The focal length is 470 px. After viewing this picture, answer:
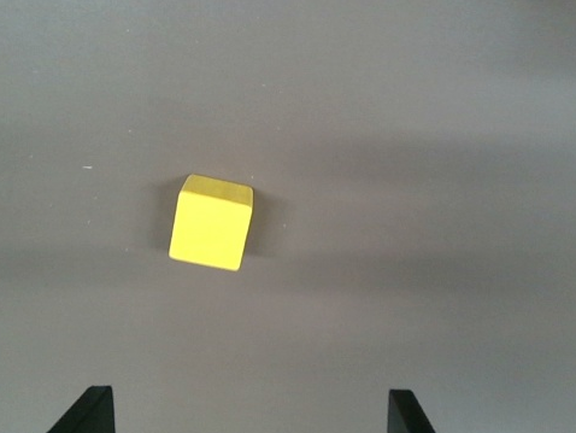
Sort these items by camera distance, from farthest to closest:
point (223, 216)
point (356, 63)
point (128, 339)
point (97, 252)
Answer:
point (128, 339) → point (97, 252) → point (356, 63) → point (223, 216)

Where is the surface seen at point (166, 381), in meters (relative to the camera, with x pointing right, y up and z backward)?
(-0.107, -0.146, -0.407)

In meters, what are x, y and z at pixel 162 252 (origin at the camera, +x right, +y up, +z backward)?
(-0.100, -0.029, -0.367)

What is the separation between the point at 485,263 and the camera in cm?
38.9

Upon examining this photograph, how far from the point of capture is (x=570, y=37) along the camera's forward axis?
0.34 m

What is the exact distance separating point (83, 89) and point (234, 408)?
0.971ft

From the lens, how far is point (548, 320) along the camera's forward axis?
1.353 ft

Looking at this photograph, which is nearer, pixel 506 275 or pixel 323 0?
pixel 323 0

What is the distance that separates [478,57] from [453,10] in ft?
0.12

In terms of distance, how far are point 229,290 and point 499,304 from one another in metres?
0.23

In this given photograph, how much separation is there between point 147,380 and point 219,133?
0.23 m

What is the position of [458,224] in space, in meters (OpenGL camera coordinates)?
(0.137, -0.007, -0.376)

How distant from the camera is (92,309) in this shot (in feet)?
1.25

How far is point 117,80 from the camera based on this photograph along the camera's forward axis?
0.32 m

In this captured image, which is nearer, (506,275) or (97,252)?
(97,252)

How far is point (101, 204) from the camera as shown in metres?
0.35

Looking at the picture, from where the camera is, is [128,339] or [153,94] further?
[128,339]

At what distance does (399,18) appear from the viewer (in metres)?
0.32

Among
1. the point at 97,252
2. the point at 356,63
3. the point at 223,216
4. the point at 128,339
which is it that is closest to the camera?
the point at 223,216

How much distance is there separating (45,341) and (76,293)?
5.6cm

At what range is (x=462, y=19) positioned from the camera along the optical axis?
0.33 meters

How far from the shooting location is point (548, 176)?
14.48 inches

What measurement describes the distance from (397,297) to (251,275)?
12.5 cm
